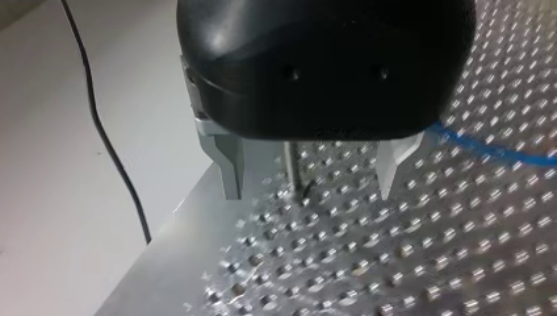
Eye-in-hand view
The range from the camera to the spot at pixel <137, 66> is 167.8 centimetres.
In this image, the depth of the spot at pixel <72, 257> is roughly 108.6 centimetres.
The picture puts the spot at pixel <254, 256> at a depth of 25.2 centimetres.
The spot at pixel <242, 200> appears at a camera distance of 28.1 centimetres.
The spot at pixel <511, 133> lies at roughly 29.4 centimetres from the camera.
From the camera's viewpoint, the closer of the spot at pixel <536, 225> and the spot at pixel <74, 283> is the spot at pixel <536, 225>.
